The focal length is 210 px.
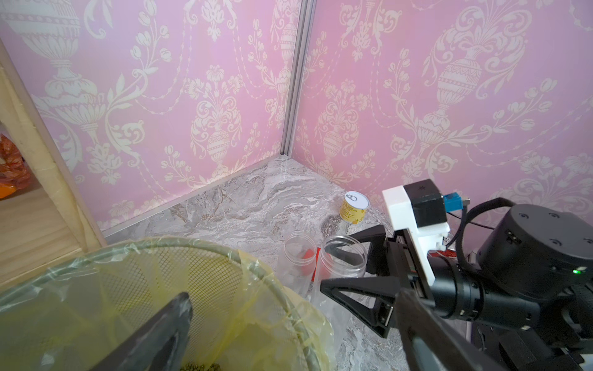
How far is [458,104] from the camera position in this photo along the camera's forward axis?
20.64 inches

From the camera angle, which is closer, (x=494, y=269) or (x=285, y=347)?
(x=285, y=347)

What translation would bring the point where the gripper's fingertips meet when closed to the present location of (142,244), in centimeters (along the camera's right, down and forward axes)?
(-12.9, -0.1, 8.2)

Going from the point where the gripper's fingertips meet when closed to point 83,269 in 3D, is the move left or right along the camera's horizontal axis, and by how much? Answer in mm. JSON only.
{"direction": "left", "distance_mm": 161}

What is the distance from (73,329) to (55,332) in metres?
0.012

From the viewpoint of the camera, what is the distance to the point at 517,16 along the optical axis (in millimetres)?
420

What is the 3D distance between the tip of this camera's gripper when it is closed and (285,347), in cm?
8.4

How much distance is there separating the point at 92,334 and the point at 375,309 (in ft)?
0.878

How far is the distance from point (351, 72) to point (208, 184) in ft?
1.860

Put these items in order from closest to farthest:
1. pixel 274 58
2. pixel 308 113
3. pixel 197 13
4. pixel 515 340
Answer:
pixel 515 340
pixel 197 13
pixel 274 58
pixel 308 113

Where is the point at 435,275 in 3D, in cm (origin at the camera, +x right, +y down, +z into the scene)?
(14.6, 9.0, 21.4)

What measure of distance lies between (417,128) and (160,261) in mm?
665

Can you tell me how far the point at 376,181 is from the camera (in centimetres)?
73.5

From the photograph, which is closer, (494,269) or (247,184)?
(494,269)

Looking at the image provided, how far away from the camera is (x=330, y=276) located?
0.860 ft

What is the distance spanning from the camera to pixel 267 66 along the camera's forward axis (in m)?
0.664

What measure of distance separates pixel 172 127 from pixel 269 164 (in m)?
0.366

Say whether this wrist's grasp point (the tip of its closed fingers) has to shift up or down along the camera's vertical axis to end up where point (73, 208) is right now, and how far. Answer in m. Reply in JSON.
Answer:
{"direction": "up", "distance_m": 0.027}

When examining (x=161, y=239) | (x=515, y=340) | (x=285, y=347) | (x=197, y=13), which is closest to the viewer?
(x=285, y=347)

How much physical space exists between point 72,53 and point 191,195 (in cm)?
37.1

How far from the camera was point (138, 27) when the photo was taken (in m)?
0.390

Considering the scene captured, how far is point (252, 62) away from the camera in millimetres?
615

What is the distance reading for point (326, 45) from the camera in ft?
2.240

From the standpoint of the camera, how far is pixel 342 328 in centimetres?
40.4

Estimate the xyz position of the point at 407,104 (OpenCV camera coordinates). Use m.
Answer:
(0.324, -0.209, 0.596)

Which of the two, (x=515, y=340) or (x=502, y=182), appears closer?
(x=515, y=340)

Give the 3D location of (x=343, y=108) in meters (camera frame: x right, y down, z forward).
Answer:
(0.171, -0.240, 0.718)
